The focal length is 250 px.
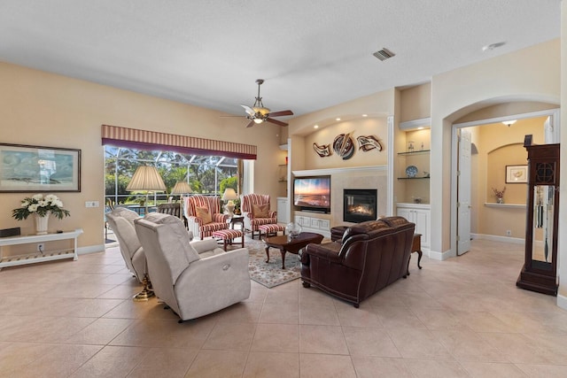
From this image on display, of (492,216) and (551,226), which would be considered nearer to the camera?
(551,226)

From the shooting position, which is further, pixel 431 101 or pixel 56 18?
pixel 431 101

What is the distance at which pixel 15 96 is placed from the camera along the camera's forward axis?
421 cm

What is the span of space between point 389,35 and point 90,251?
6367mm

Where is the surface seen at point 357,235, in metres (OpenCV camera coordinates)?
(0.80, 0.51, 2.68)

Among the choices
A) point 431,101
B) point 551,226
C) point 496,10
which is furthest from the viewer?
point 431,101

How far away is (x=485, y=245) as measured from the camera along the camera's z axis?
18.5 feet

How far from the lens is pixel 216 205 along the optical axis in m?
5.87

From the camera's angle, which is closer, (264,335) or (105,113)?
(264,335)

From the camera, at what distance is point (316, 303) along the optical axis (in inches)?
113

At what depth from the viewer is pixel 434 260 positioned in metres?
4.55

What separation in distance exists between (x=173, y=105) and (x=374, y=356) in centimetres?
607

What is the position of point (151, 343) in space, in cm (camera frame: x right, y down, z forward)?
(-113, 133, 213)

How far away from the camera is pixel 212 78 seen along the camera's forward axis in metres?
4.61

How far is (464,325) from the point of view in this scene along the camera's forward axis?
2.42m

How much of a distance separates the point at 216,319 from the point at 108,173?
6.36 metres

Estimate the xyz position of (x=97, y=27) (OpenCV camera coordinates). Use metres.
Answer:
(-2.34, -2.04, 3.14)

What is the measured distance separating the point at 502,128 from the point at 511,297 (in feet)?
15.6

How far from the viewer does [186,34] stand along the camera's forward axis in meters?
3.27

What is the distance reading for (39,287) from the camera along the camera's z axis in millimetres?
3275

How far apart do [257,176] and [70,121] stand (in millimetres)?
4351

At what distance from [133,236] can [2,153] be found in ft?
10.4

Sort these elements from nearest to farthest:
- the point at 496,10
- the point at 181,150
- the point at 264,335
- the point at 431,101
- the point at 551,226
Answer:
the point at 264,335
the point at 496,10
the point at 551,226
the point at 431,101
the point at 181,150
